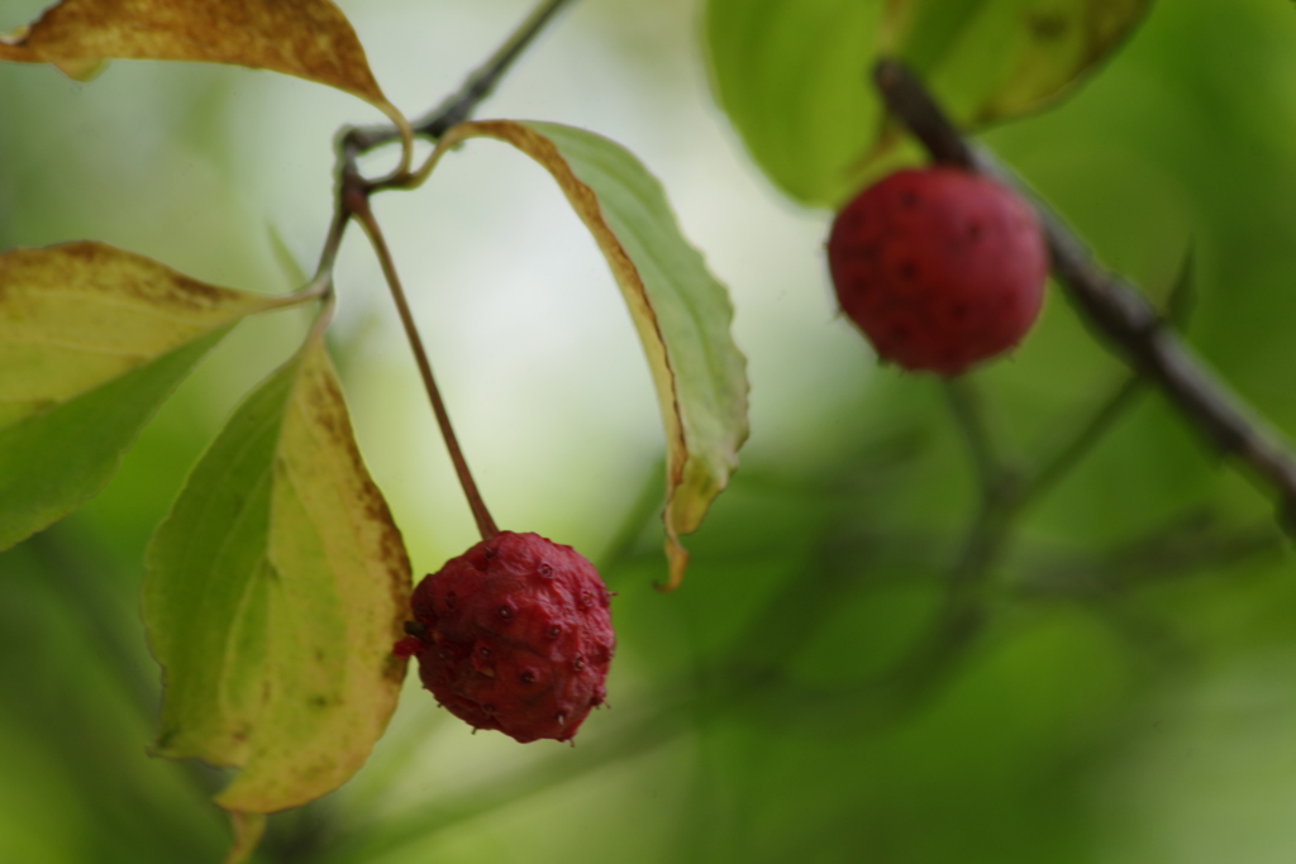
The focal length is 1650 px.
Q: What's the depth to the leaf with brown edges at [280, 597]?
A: Close to 145 mm.
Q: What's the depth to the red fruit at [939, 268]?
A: Close to 170 mm.
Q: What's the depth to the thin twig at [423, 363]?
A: Close to 140 mm.
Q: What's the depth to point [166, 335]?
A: Close to 143 mm.
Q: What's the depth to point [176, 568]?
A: Close to 143 mm.
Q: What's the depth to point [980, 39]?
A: Close to 200 mm.
